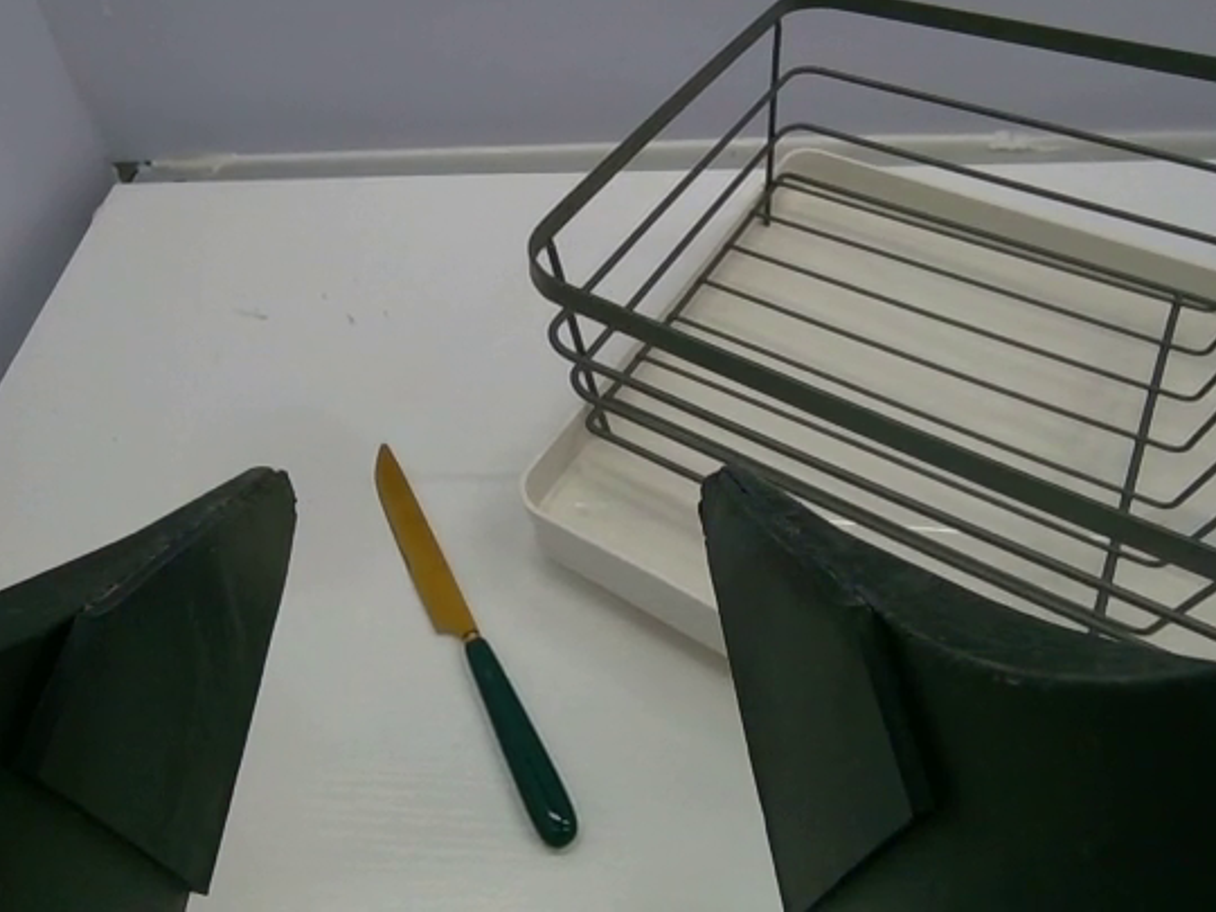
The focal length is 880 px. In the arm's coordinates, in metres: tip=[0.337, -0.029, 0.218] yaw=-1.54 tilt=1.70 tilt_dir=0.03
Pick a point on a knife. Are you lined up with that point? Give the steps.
Knife: pixel (471, 645)
Spot straight below the gripper: (541, 874)
Gap right in the picture ≈ -0.026 m
Gap up in the picture ≈ 0.080 m
Picture right, in the arm's axes = (cos(yaw), sin(yaw)) = (cos(-1.54), sin(-1.54)) = (0.031, -1.000)
Picture up, in the arm's axes = (-sin(yaw), cos(yaw)) = (1.000, 0.031)
Move = gap right × picture right + gap up × picture up = -0.026 × (0.031, -1.000) + 0.080 × (1.000, 0.031) = (0.079, 0.028) m
New position = tip + move = (0.337, -0.029) + (0.079, 0.028) = (0.416, -0.001) m
Distance to move = √(0.079² + 0.028²) = 0.084 m
Lined up (within 0.02 m)? 0.084 ≥ 0.02, so no
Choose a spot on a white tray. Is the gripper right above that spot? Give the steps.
White tray: pixel (627, 541)
Spot straight below the gripper: (541, 874)
Gap right in the picture ≈ 0.037 m
Gap up in the picture ≈ 0.114 m
Picture right, in the arm's axes = (cos(yaw), sin(yaw)) = (cos(-1.54), sin(-1.54)) = (0.031, -1.000)
Picture up, in the arm's axes = (-sin(yaw), cos(yaw)) = (1.000, 0.031)
Move = gap right × picture right + gap up × picture up = 0.037 × (0.031, -1.000) + 0.114 × (1.000, 0.031) = (0.115, -0.033) m
New position = tip + move = (0.337, -0.029) + (0.115, -0.033) = (0.452, -0.062) m
Distance to move = √(0.115² + (-0.033)²) = 0.120 m
Lined up (within 0.02 m)? 0.120 ≥ 0.02, so no
